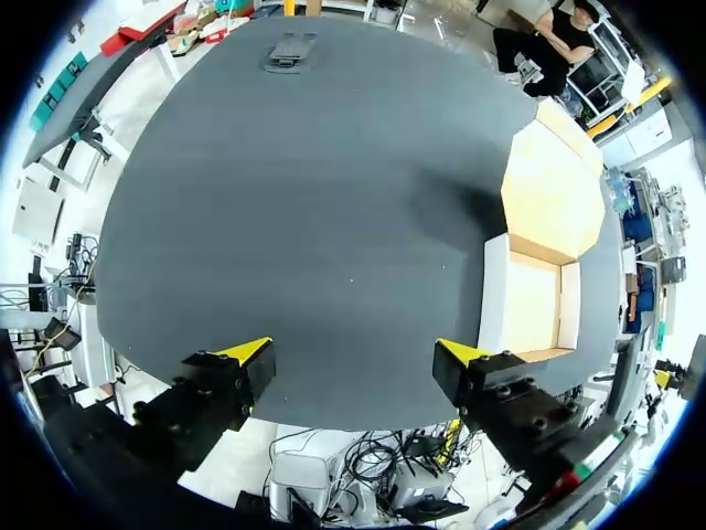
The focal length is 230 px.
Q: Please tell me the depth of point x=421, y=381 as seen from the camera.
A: 21.5 cm
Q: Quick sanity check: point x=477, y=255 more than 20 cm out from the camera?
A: yes
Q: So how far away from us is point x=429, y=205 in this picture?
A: 24.6 cm
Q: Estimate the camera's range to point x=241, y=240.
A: 20.8 cm
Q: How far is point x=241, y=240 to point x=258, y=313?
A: 7.2 cm
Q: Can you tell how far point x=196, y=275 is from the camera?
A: 19.4 cm
